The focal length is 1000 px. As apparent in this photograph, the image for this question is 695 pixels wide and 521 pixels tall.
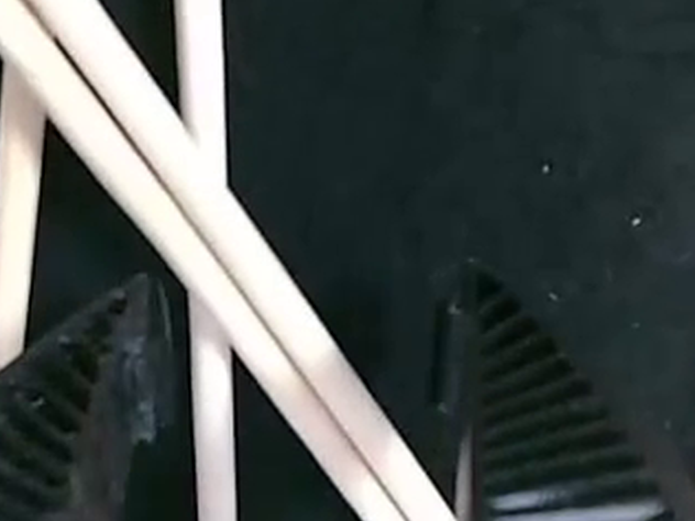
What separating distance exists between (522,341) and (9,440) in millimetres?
56

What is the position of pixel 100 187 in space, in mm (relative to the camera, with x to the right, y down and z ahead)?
(-32, -9, 128)

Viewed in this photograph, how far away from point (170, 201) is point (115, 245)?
0.034 feet

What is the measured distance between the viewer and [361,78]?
0.130 m

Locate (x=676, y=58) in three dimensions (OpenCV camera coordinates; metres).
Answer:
(0.044, -0.027, 0.137)

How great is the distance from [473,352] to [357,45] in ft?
0.139

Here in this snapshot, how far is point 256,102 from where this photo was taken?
5.05 inches

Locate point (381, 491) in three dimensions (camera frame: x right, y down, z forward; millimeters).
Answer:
(5, 34, 151)

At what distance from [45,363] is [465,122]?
6.3 cm

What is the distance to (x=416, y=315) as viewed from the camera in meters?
0.144

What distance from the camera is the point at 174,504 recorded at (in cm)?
15.0

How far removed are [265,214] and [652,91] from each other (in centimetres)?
5.5

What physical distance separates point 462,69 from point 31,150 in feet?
0.187

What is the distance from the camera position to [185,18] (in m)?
0.121

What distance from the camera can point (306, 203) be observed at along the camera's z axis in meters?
0.135

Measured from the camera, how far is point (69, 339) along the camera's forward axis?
11.3 centimetres

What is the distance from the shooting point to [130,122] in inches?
4.79

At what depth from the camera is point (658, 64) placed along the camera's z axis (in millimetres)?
137
